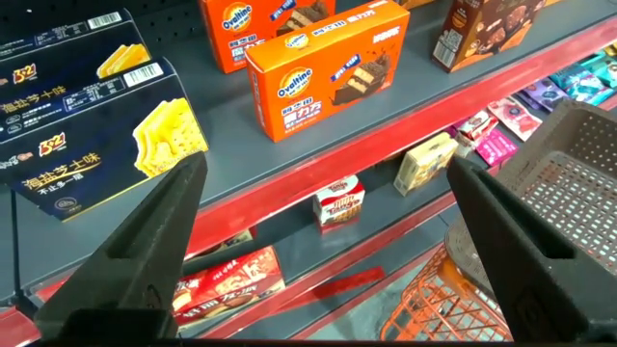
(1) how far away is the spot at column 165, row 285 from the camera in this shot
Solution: About 0.085 metres
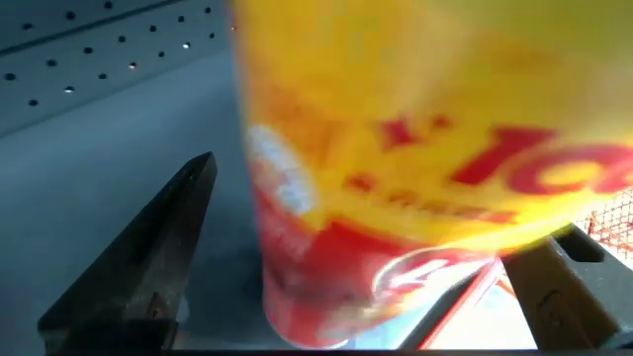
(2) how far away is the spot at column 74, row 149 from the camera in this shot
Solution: About 0.225 metres
